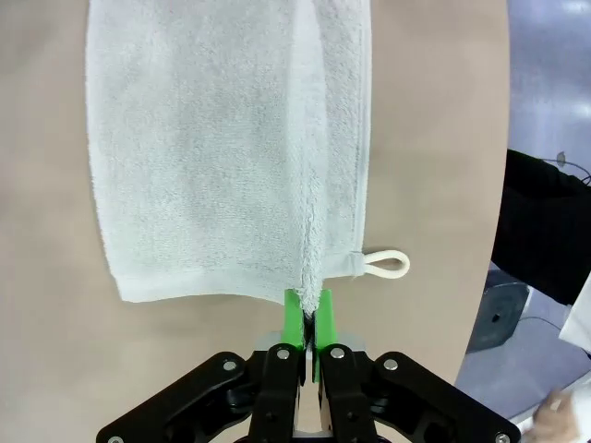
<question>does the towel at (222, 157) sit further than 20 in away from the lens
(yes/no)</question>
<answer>no</answer>
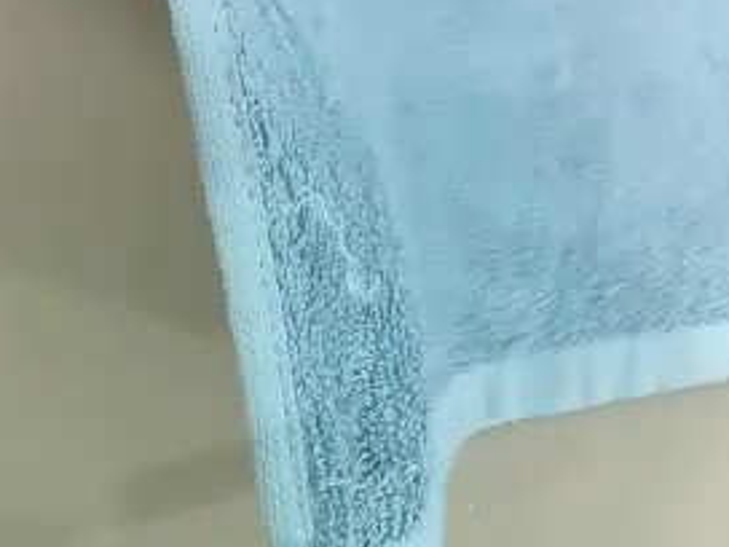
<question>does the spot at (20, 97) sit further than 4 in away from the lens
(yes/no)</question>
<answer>yes</answer>
